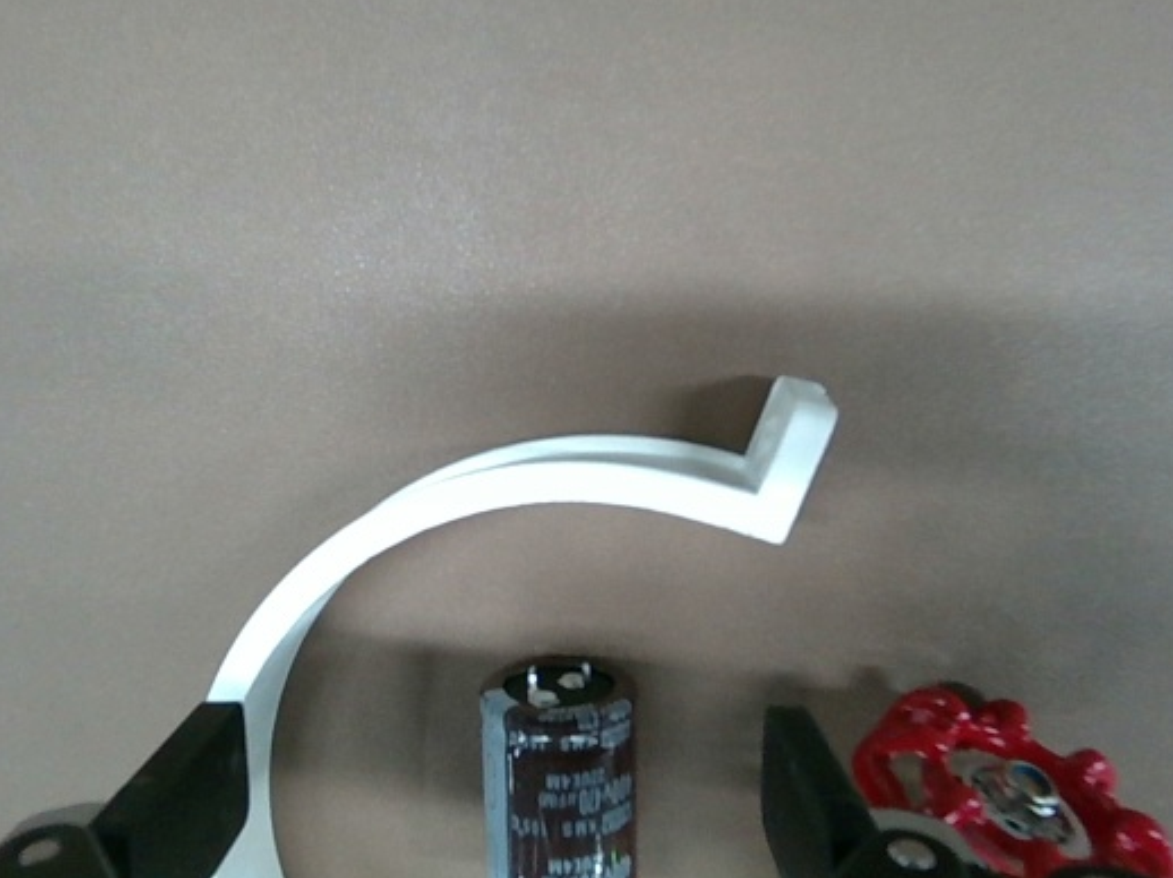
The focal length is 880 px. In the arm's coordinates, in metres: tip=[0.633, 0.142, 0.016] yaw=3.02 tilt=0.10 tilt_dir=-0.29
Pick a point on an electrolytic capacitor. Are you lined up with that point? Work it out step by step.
Electrolytic capacitor: at (560, 797)
Spot straight below the gripper: (504, 753)
Gap right in the image ≈ 0.012 m
Gap up in the image ≈ -0.005 m
Image right, in the arm's axes = (cos(yaw), sin(yaw)) = (cos(3.02), sin(3.02)) = (-0.993, 0.121)
Image up, in the arm's axes = (-sin(yaw), cos(yaw)) = (-0.121, -0.993)
Move = gap right × image right + gap up × image up = 0.012 × (-0.993, 0.121) + (-0.005) × (-0.121, -0.993) = (-0.011, 0.006) m
New position = tip + move = (0.633, 0.142) + (-0.011, 0.006) = (0.622, 0.148) m
Distance to move = √((-0.011)² + 0.006²) = 0.013 m
Lined up (within 0.02 m)? 0.013 < 0.02, so yes
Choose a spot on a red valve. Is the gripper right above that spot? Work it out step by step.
Red valve: at (1004, 788)
Spot straight below the gripper: (504, 753)
Gap right in the image ≈ 0.087 m
Gap up in the image ≈ 0.001 m
Image right, in the arm's axes = (cos(yaw), sin(yaw)) = (cos(3.02), sin(3.02)) = (-0.993, 0.121)
Image up, in the arm's axes = (-sin(yaw), cos(yaw)) = (-0.121, -0.993)
Move = gap right × image right + gap up × image up = 0.087 × (-0.993, 0.121) + 0.001 × (-0.121, -0.993) = (-0.087, 0.010) m
New position = tip + move = (0.633, 0.142) + (-0.087, 0.010) = (0.546, 0.152) m
Distance to move = √((-0.087)² + 0.010²) = 0.088 m
Lined up (within 0.02 m)? 0.088 ≥ 0.02, so no
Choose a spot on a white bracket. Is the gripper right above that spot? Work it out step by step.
White bracket: at (508, 494)
Spot straight below the gripper: (504, 753)
Gap right in the image ≈ 0.003 m
Gap up in the image ≈ 0.050 m
Image right, in the arm's axes = (cos(yaw), sin(yaw)) = (cos(3.02), sin(3.02)) = (-0.993, 0.121)
Image up, in the arm's axes = (-sin(yaw), cos(yaw)) = (-0.121, -0.993)
Move = gap right × image right + gap up × image up = 0.003 × (-0.993, 0.121) + 0.050 × (-0.121, -0.993) = (-0.009, -0.049) m
New position = tip + move = (0.633, 0.142) + (-0.009, -0.049) = (0.624, 0.093) m
Distance to move = √((-0.009)² + (-0.049)²) = 0.050 m
Lined up (within 0.02 m)? 0.050 ≥ 0.02, so no
